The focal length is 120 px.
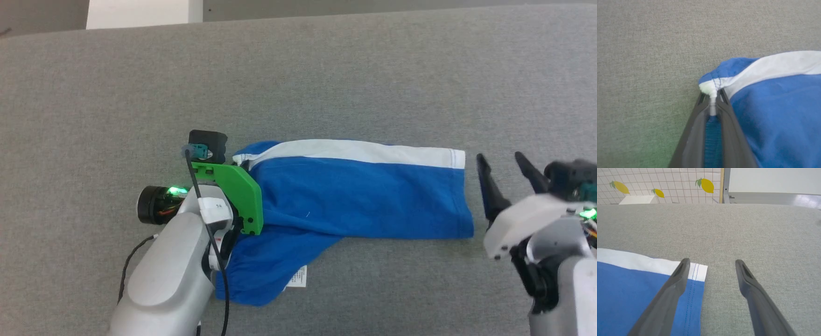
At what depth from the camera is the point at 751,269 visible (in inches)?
7.56

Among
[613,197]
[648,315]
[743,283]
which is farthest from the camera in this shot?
[613,197]

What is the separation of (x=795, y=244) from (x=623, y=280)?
308mm

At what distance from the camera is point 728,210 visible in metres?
0.31

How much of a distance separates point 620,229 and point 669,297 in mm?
272

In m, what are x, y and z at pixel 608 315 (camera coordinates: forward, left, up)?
(0.137, 0.125, -0.079)

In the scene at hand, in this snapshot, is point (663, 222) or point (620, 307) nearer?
point (620, 307)

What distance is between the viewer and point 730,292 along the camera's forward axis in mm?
171

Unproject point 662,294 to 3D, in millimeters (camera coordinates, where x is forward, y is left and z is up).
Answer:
(70, 28, -26)

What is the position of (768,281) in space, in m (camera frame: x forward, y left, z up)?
(0.180, -0.093, -0.046)

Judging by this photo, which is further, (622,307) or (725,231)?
(725,231)

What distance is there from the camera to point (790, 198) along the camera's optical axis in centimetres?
96.2

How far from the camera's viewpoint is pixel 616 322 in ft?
0.44

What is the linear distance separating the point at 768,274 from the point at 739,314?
80 mm

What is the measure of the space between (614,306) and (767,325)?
0.577 ft

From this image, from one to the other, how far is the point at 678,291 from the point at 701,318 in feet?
0.31

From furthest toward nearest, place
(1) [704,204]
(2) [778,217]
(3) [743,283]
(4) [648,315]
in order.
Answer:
(1) [704,204]
(2) [778,217]
(3) [743,283]
(4) [648,315]

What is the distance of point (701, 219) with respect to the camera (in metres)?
0.28

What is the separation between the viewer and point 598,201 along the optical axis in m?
0.85

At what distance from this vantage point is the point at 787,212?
0.31m

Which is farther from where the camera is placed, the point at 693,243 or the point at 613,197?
the point at 613,197

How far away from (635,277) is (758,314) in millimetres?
167

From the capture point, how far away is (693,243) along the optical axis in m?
0.23
